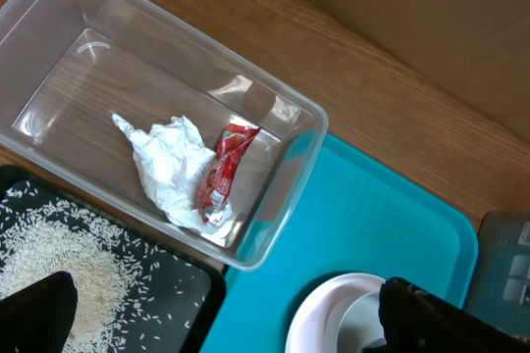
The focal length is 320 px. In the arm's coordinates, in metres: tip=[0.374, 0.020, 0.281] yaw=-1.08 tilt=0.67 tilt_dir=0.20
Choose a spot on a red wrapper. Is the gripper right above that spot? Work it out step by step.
Red wrapper: at (238, 135)
Where the gripper would land: (174, 250)
Offset right in the picture ≈ 0.072 m
Offset up in the picture ≈ 0.139 m
Picture right, in the arm's axes = (cos(yaw), sin(yaw)) = (cos(-1.08), sin(-1.08)) = (0.471, -0.882)
Picture up, in the arm's axes = (-sin(yaw), cos(yaw)) = (0.882, 0.471)
Move = offset right · picture right + offset up · picture up = 0.072 · (0.471, -0.882) + 0.139 · (0.882, 0.471) = (0.157, 0.002) m
Target = tip + move = (0.374, 0.020) + (0.157, 0.002) = (0.531, 0.022) m
Distance to move = √(0.157² + 0.002²) = 0.157 m
Lined up (within 0.02 m)? 0.157 ≥ 0.02, so no
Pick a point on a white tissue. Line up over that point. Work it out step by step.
White tissue: at (173, 157)
Where the gripper would land: (174, 250)
Offset right in the picture ≈ -0.008 m
Offset up in the picture ≈ 0.100 m
Picture right, in the arm's axes = (cos(yaw), sin(yaw)) = (cos(-1.08), sin(-1.08)) = (0.471, -0.882)
Picture up, in the arm's axes = (-sin(yaw), cos(yaw)) = (0.882, 0.471)
Move = offset right · picture right + offset up · picture up = -0.008 · (0.471, -0.882) + 0.100 · (0.882, 0.471) = (0.084, 0.054) m
Target = tip + move = (0.374, 0.020) + (0.084, 0.054) = (0.458, 0.074) m
Distance to move = √(0.084² + 0.054²) = 0.100 m
Lined up before moving (within 0.02 m)? 0.100 ≥ 0.02, so no
